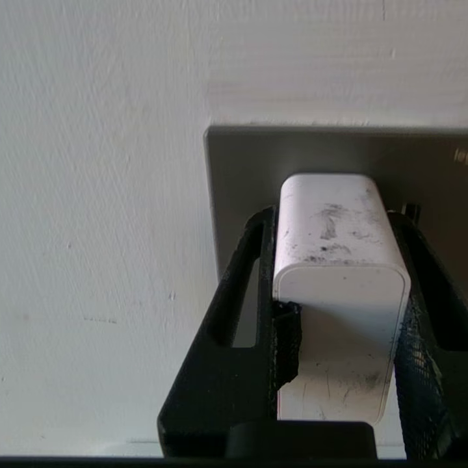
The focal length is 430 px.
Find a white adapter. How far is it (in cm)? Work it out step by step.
Position in the image: (340, 267)
Opposite edges: (273, 293), (406, 301)
Size in the image = √((406 - 273)² + (301 - 293)²) = 133 px
True size ≈ 2.9 cm
Depth = focal length × true size / size in the image = 430 × 2.9 / 133 = 9.4 cm
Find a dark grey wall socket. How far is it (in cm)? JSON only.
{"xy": [435, 171], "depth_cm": 12.3}
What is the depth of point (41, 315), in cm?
17.3
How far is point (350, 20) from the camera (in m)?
0.111
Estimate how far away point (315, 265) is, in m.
0.089
